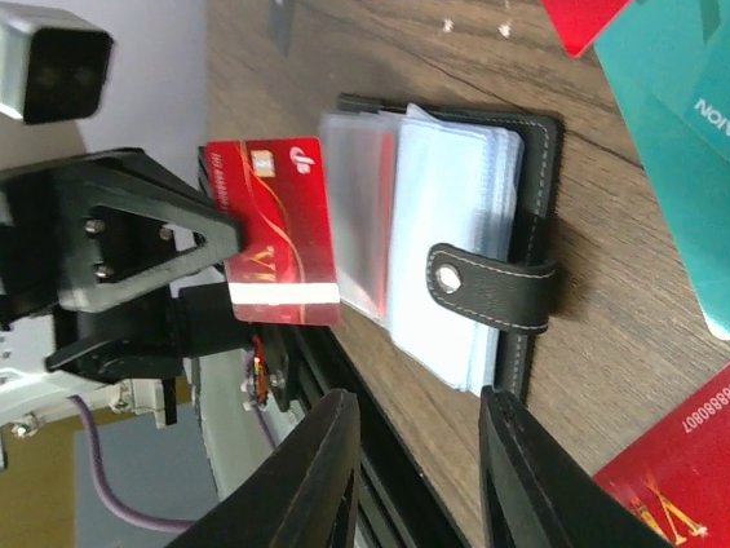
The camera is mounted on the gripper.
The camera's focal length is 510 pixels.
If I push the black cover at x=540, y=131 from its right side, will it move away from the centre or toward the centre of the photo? toward the centre
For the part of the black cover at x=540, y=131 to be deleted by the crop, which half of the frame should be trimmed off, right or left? right
